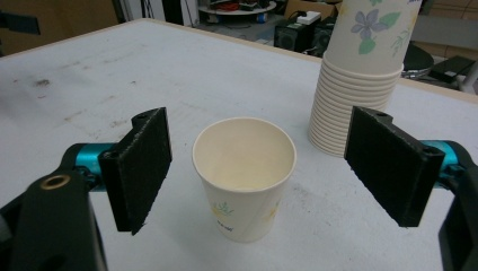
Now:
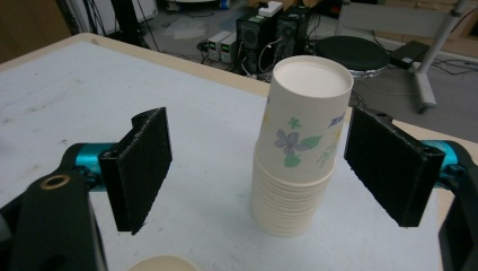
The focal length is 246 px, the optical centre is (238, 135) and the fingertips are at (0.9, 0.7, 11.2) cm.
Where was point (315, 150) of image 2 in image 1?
[390, 32]
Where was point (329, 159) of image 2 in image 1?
[402, 50]
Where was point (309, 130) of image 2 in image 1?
[389, 5]
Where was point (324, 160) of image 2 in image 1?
[397, 48]
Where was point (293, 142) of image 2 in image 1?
[371, 22]
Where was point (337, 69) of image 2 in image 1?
out of view
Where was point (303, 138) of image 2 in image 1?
[382, 15]
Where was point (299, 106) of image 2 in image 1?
out of view
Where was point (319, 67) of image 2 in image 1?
out of view
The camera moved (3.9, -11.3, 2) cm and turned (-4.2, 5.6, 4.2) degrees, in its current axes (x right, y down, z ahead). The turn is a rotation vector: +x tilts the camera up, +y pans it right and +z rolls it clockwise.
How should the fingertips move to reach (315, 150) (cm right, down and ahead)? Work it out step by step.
Same point in image 1: (390, 32)
Lens distortion: small
With the camera's turn undone = (390, 32) rotated by (4.2, -5.6, -4.2) degrees = (355, 6)
Parallax in y = 6 - 150 = -144 px
Pixels from centre = 6 - 135 = -129 px
Depth = (focal length × move down - pixels from centre × move ahead) / parallax = (246 × (-11.3) - (-129) × 2) / (-144) = (-2779.8 - (-258)) / (-144) = -2521.8 / (-144) = 17.5 cm
Right of the camera = (x - centre x) × depth / focal length = (315 - 238) × 17.5 / 246 = 5.5 cm
Down from the camera = (y - centre y) × depth / focal length = (150 - 135) × 17.5 / 246 = 1.1 cm
Offset = (right, down, depth) - fingertips = (5.5, 1.1, 17.5) - (0.9, 0.7, 11.2) = (4.6, 0.4, 6.3) cm
Between the fingers? no
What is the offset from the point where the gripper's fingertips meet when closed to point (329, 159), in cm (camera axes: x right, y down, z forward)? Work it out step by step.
Same point in image 1: (402, 50)
Lens distortion: small
With the camera's turn undone = (402, 50) rotated by (4.2, -5.6, -4.2) degrees = (366, 24)
Parallax in y = 24 - 159 = -135 px
Pixels from centre = 24 - 135 = -111 px
Depth = (focal length × move down - pixels from centre × move ahead) / parallax = (246 × (-11.3) - (-111) × 2) / (-135) = (-2779.8 - (-222)) / (-135) = -2557.8 / (-135) = 18.9 cm
Right of the camera = (x - centre x) × depth / focal length = (329 - 238) × 18.9 / 246 = 7.0 cm
Down from the camera = (y - centre y) × depth / focal length = (159 - 135) × 18.9 / 246 = 1.8 cm
Offset = (right, down, depth) - fingertips = (7.0, 1.8, 18.9) - (0.9, 0.7, 11.2) = (6.1, 1.1, 7.7) cm
Between the fingers? no
